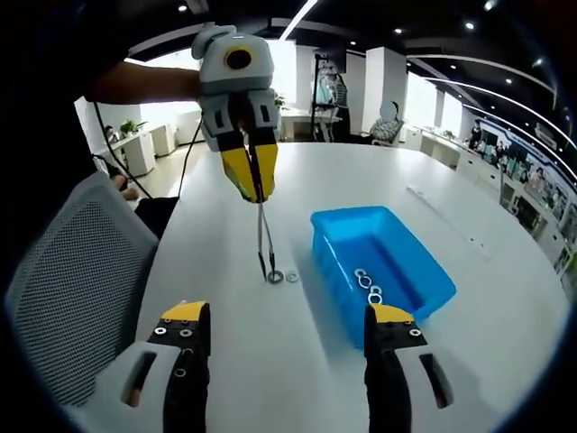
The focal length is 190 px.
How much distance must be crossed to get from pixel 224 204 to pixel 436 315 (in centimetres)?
39.2

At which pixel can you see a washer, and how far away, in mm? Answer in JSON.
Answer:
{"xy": [277, 277], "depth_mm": 220}

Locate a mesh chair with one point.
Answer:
(73,280)

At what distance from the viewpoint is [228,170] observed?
14.9cm

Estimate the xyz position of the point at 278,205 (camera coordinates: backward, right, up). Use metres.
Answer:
(-0.352, -0.021, 0.028)

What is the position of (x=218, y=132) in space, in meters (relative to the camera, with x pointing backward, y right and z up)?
(-0.148, -0.063, 0.078)

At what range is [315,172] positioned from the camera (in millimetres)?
491

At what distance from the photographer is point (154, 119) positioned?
3089mm

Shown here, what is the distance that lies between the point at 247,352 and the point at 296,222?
21.2cm

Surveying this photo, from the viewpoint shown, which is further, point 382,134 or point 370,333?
point 382,134

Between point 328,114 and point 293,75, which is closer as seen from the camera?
point 328,114

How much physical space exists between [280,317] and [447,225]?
1.277 feet

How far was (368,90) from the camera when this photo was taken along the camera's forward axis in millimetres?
3296

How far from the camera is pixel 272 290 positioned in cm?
20.5

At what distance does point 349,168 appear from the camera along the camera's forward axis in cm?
53.5

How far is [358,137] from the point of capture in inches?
84.94

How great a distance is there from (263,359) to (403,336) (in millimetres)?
121

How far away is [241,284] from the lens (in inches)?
8.24

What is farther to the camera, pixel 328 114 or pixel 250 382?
pixel 328 114
